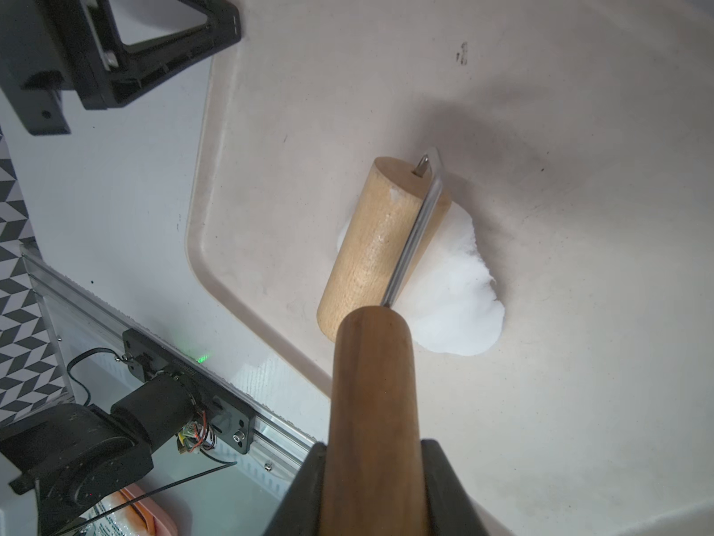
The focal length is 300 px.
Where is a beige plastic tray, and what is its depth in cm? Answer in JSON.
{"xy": [586, 110], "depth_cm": 13.5}
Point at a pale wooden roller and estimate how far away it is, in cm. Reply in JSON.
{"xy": [395, 188], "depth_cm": 12.4}
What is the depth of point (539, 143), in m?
0.146
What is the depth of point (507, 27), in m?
0.136
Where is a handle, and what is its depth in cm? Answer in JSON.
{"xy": [375, 494], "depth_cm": 6.5}
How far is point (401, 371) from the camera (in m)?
0.089
